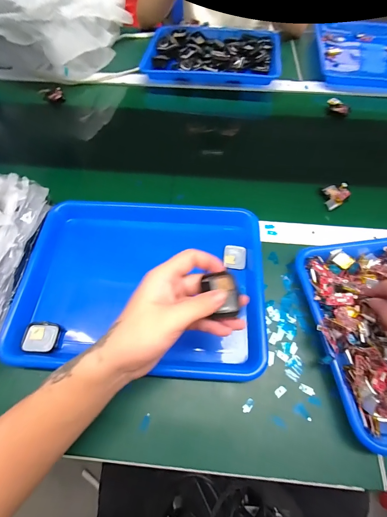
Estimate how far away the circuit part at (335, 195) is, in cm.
45.5
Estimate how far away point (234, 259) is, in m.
0.393
